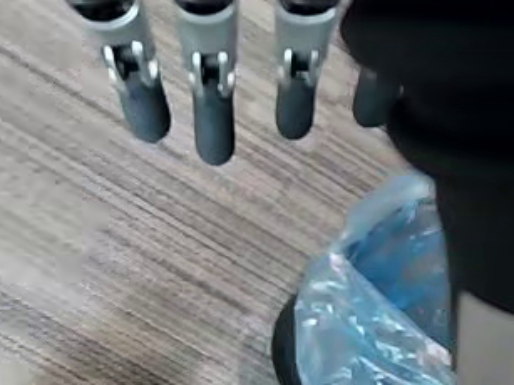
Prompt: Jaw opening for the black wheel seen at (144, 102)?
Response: About 1.3 centimeters.

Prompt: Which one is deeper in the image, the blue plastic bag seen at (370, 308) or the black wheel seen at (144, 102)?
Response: The blue plastic bag.

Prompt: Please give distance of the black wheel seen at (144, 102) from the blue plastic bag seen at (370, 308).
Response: About 21.5 centimeters.

